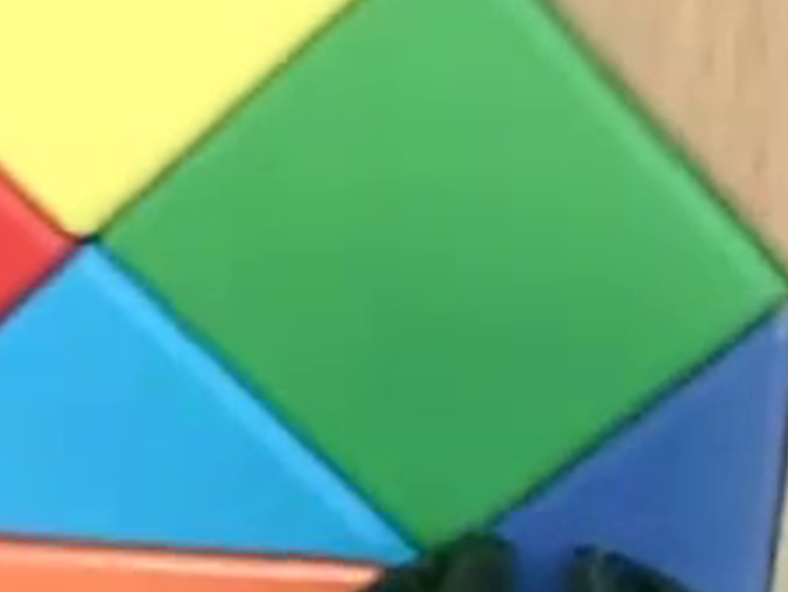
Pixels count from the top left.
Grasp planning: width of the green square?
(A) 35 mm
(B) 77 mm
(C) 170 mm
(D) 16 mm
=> A
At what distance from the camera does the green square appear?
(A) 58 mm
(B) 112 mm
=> B
